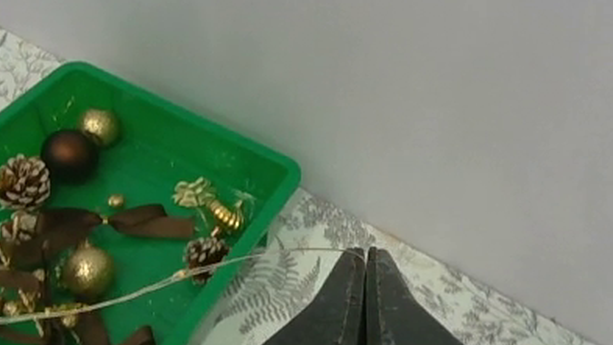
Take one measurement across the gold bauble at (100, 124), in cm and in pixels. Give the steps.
True span ≈ 3.6 cm
Edge pixels: (84, 112), (117, 137)
Span in pixels = √((117 − 84)² + (137 − 112)²) = 41 px
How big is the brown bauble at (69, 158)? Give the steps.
True span ≈ 4.5 cm
Edge pixels: (69, 130), (69, 181)
Span in pixels = 181 − 130 = 51 px
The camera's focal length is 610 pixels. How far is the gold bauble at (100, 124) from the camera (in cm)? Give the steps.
Depth = focal length × true span ÷ span in pixels = 610 × 3.6 ÷ 41 = 53.6 cm
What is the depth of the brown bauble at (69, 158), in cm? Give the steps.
Depth = focal length × true span ÷ span in pixels = 610 × 4.5 ÷ 51 = 53.8 cm
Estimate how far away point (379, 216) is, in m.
0.57
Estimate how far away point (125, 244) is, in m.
0.52
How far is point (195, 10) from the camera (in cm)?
49.7
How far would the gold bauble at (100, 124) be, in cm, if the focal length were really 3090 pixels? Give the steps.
Depth = focal length × true span ÷ span in pixels = 3090 × 3.6 ÷ 41 = 271.3 cm
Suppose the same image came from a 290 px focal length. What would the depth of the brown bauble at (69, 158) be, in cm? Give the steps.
Depth = focal length × true span ÷ span in pixels = 290 × 4.5 ÷ 51 = 25.6 cm
